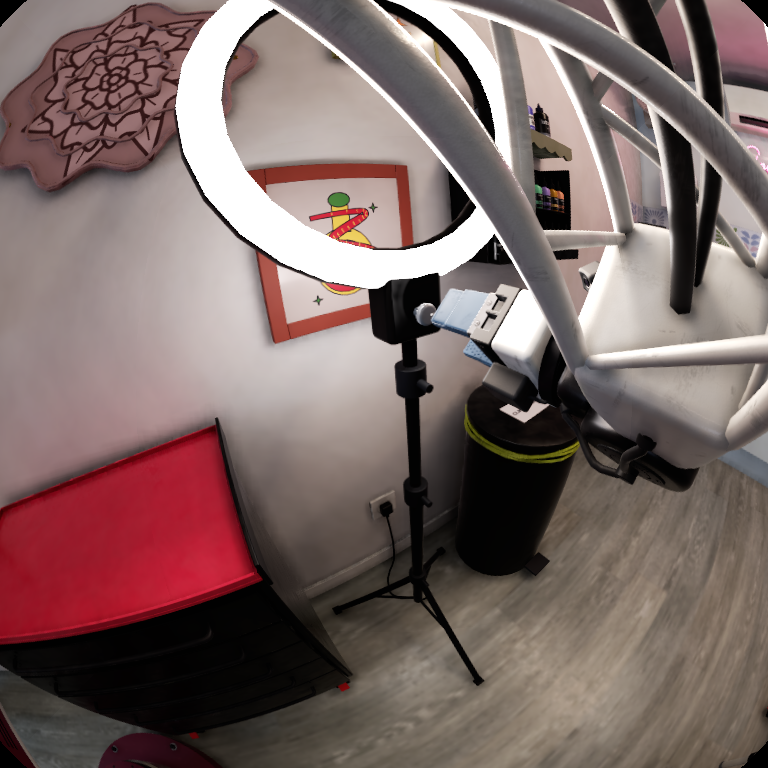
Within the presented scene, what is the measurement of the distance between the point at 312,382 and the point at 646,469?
0.581 metres

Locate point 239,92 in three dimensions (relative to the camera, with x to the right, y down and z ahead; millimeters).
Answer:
(-245, -495, 332)

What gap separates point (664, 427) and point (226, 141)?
1.116 feet

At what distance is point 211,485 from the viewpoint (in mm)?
393

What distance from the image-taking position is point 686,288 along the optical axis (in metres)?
0.065

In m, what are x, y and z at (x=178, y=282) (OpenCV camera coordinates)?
(-0.335, -0.166, 0.422)

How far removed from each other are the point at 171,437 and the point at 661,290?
0.670 metres

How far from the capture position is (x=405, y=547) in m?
1.047

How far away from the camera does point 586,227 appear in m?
1.017

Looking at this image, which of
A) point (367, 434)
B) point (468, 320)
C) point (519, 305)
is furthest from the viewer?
point (367, 434)

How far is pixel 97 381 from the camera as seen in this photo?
38.7 centimetres

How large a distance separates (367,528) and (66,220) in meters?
1.049

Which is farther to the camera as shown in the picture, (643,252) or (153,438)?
(153,438)

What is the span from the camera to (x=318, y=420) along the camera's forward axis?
0.670 meters

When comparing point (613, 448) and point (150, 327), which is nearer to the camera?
point (613, 448)

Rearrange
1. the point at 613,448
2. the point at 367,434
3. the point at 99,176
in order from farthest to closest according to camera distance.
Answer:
the point at 367,434 > the point at 99,176 > the point at 613,448

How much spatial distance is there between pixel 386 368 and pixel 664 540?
1.317 m

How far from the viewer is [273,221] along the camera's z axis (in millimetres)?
238

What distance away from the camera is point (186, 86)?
14.3 cm

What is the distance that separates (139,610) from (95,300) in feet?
1.481

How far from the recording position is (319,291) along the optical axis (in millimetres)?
551

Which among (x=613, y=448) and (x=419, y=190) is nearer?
(x=613, y=448)

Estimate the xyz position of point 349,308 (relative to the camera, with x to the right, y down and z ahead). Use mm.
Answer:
(-66, -145, 595)
